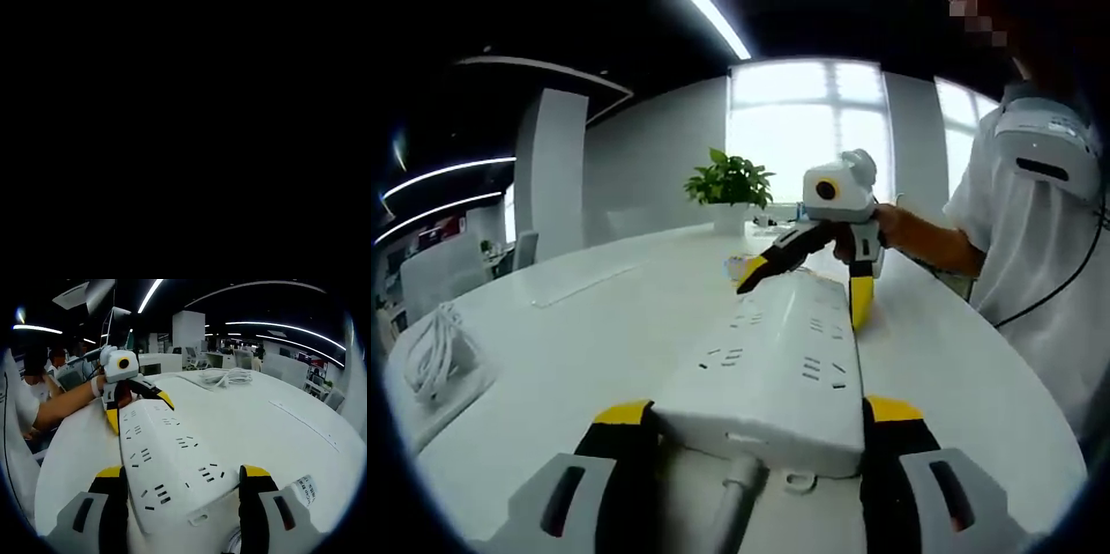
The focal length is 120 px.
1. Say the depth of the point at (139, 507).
7.4 cm.
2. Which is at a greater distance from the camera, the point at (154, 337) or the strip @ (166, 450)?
The point at (154, 337).
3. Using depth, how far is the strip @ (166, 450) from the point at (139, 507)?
6.0 cm.
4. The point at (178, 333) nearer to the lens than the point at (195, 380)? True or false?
False.
